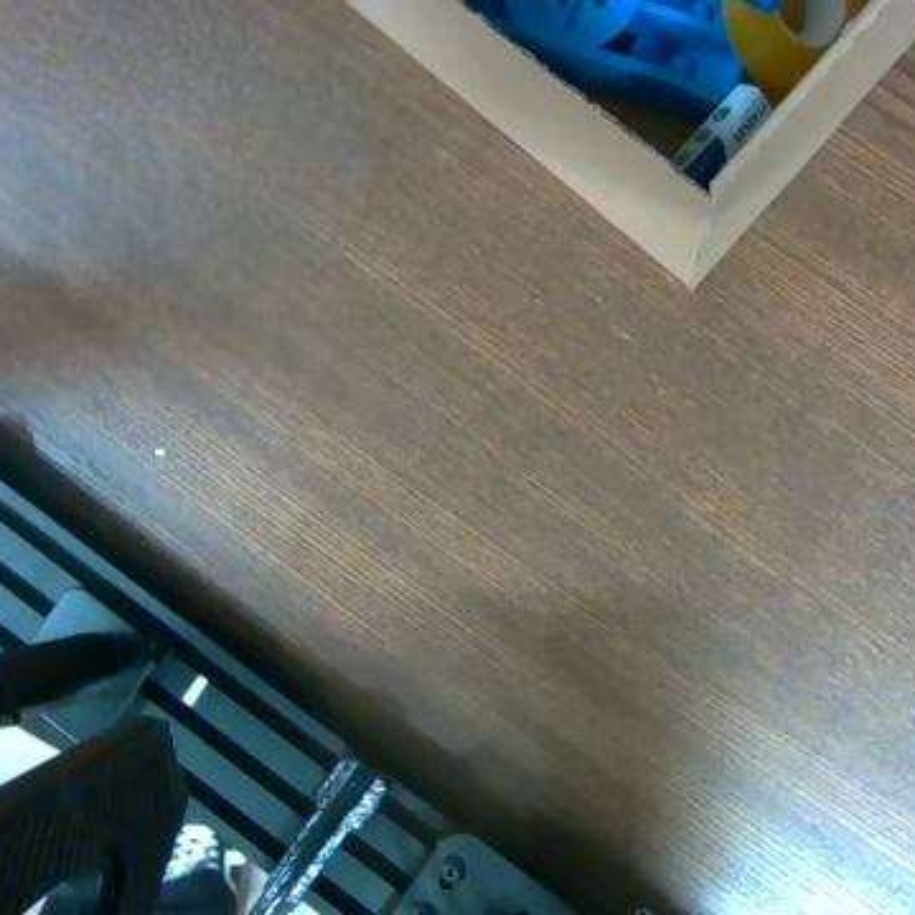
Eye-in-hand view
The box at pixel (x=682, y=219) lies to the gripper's right.
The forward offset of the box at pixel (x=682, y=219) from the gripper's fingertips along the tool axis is 19.9cm.
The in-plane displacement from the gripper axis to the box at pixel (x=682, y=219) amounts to 3.2cm to the right and 3.0cm up.
